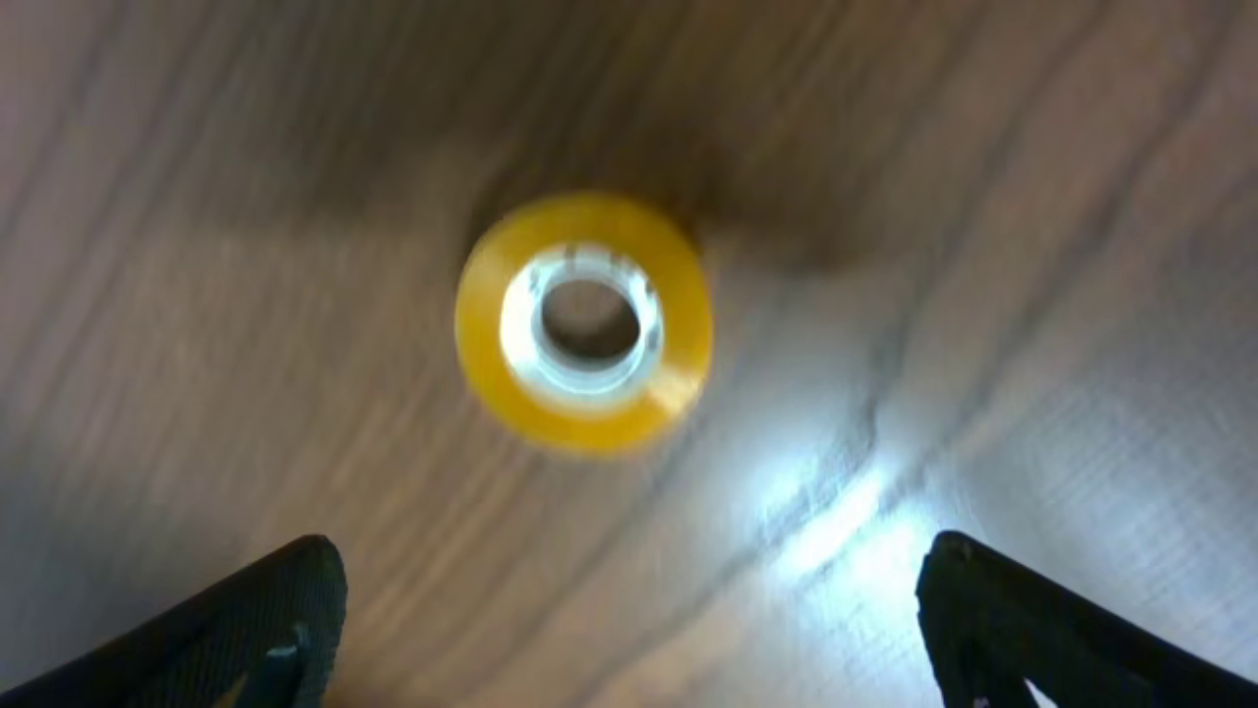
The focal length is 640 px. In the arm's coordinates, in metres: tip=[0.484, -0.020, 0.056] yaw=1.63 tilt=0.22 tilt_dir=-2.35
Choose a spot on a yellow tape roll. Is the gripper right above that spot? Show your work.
Yellow tape roll: at (586, 406)
Spot straight below the gripper: (663, 422)
Gap right in the picture ≈ -0.015 m
Gap up in the picture ≈ 0.010 m
Picture right, in the arm's axes = (cos(yaw), sin(yaw)) = (cos(1.63), sin(1.63)) = (-0.059, 0.998)
Picture up, in the arm's axes = (-sin(yaw), cos(yaw)) = (-0.998, -0.059)
Move = gap right * picture right + gap up * picture up = -0.015 * (-0.059, 0.998) + 0.010 * (-0.998, -0.059) = (-0.009, -0.016) m
New position = tip + move = (0.484, -0.020) + (-0.009, -0.016) = (0.475, -0.036) m
Length of the move = sqrt((-0.009)^2 + (-0.016)^2) = 0.018 m
Lined up (within 0.02 m)? 0.018 < 0.02, so yes
